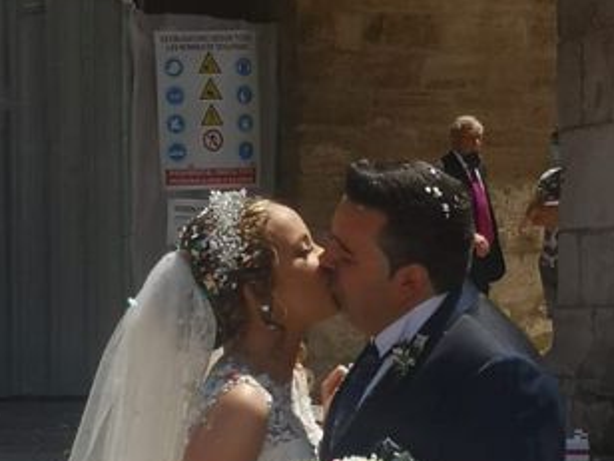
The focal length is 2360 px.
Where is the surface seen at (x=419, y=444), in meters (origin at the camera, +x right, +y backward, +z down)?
(0.16, -3.34, 0.30)

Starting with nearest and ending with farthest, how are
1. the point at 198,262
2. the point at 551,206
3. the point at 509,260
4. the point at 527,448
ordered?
the point at 527,448, the point at 198,262, the point at 551,206, the point at 509,260

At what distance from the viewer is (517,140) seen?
1491 cm

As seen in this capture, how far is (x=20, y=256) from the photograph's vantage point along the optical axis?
1348 centimetres

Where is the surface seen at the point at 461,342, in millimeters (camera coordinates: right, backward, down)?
(218, -3334, 158)

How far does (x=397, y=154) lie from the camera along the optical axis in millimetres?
14702

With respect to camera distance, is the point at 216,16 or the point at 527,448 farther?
the point at 216,16

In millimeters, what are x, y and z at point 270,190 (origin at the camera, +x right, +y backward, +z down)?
(-229, -14696, -248)

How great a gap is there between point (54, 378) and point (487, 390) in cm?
1030

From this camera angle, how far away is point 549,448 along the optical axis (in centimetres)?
329

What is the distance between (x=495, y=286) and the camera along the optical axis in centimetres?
1500

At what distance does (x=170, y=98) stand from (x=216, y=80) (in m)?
0.38

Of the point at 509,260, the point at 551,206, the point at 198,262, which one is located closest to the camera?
the point at 198,262

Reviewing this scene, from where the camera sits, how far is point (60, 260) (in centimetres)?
1356

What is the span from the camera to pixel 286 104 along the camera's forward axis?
14.4 metres

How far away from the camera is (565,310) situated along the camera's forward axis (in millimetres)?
9769

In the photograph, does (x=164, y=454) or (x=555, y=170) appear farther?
(x=555, y=170)

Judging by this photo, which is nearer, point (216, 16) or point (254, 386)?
point (254, 386)

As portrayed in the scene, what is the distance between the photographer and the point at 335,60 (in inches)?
566

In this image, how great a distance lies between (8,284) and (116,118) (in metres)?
1.18

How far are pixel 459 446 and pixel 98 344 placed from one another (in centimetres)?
1050

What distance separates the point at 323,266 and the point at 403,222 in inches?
8.1

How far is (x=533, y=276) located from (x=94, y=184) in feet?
10.2
